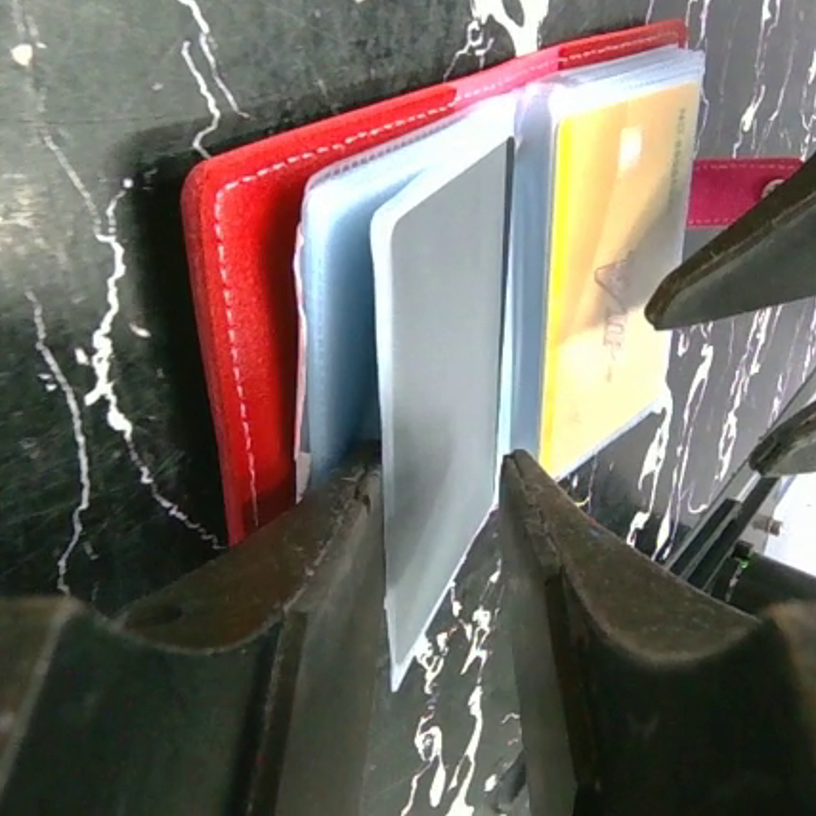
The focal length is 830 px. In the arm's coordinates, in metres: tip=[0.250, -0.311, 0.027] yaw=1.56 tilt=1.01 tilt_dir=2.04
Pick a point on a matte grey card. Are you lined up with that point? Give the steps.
Matte grey card: pixel (442, 322)
Spot straight below the gripper: (431, 460)
Offset right in the picture ~ 0.006 m
Offset up in the picture ~ 0.025 m
Picture right, in the arm's axes = (cos(yaw), sin(yaw)) = (cos(1.56), sin(1.56)) = (0.011, 1.000)
Picture up, in the arm's axes = (-sin(yaw), cos(yaw)) = (-1.000, 0.011)
Move = offset right * picture right + offset up * picture up = 0.006 * (0.011, 1.000) + 0.025 * (-1.000, 0.011) = (-0.025, 0.006) m
New position = tip + move = (0.250, -0.311) + (-0.025, 0.006) = (0.225, -0.305) m
Length of the move = sqrt((-0.025)**2 + 0.006**2) = 0.026 m
Lined up (within 0.02 m)? 0.026 >= 0.02, so no
